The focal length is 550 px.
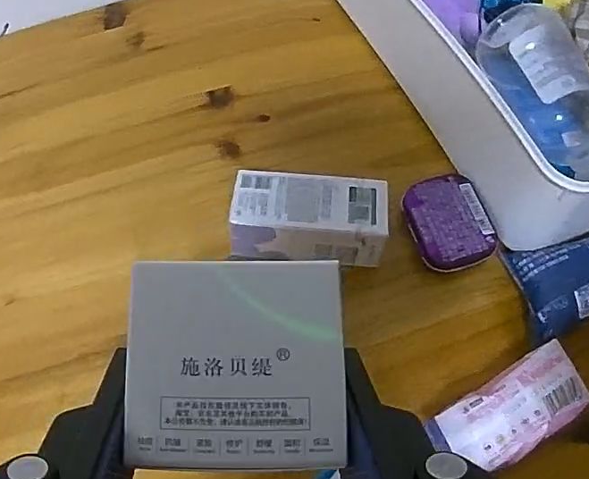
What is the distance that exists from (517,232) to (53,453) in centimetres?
26.2

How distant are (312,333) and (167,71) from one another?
0.334m

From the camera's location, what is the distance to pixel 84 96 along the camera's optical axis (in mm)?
379

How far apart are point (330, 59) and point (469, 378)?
247mm

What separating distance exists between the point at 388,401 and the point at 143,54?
12.26 inches

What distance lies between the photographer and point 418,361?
0.893 feet

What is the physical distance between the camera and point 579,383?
9.47 inches

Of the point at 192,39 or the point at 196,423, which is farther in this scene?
the point at 192,39

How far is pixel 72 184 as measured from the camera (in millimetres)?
336

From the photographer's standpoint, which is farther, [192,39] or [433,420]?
[192,39]

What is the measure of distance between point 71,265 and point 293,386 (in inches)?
9.58

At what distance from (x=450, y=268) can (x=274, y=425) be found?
0.214 m

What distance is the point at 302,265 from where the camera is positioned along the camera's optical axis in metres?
0.109

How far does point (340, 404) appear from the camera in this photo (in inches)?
3.86

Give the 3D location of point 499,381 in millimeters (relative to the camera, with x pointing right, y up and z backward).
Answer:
(98, -67, -242)

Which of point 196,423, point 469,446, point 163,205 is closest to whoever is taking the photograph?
point 196,423

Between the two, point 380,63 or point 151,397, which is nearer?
point 151,397

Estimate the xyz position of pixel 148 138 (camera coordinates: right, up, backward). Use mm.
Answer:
(-97, 68, -355)

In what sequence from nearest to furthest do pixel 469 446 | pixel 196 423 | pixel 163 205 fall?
pixel 196 423, pixel 469 446, pixel 163 205

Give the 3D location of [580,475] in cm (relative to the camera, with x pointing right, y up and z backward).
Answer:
(15.1, -12.1, -23.7)

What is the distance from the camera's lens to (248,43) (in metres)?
0.403

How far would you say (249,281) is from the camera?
0.350ft

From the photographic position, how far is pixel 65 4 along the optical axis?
42.5 centimetres
